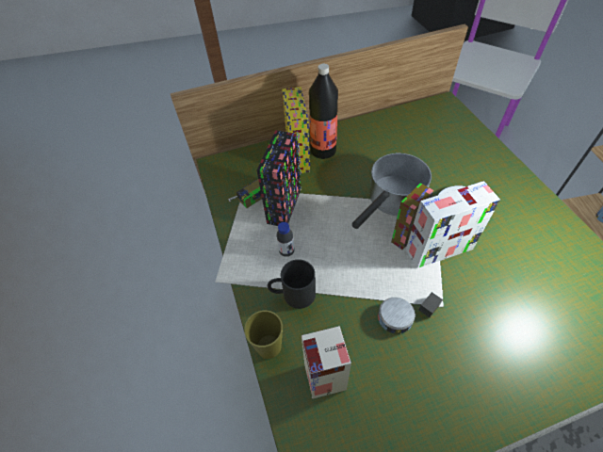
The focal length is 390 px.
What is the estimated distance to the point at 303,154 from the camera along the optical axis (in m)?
1.233

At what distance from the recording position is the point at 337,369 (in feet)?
2.451

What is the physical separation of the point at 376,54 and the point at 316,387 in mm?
1056

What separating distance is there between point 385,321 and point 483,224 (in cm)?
35.0

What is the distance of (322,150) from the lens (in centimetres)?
130.1

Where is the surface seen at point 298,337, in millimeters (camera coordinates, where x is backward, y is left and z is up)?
(-961, 8, -272)

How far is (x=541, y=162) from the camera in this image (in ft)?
7.767

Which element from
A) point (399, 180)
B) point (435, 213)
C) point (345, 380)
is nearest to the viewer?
point (345, 380)

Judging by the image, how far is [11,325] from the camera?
187.6 cm

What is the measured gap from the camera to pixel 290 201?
3.751ft

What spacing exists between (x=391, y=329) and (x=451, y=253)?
0.284 m

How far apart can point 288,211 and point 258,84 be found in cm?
43.0

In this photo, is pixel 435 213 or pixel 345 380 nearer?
pixel 345 380

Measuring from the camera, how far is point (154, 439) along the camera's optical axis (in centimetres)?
155.4

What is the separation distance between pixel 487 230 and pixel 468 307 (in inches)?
10.33

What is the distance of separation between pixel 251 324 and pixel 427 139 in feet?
2.936

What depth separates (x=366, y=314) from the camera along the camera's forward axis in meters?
0.988

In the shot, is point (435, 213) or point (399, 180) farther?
point (399, 180)

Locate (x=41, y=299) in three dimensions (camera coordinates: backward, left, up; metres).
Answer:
(-1.951, 1.282, -0.365)

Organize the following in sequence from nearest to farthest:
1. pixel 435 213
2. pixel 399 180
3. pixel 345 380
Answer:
pixel 345 380 < pixel 435 213 < pixel 399 180

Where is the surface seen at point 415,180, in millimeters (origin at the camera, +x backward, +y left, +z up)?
(-1236, -356, 143)

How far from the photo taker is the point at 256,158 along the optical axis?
1347mm
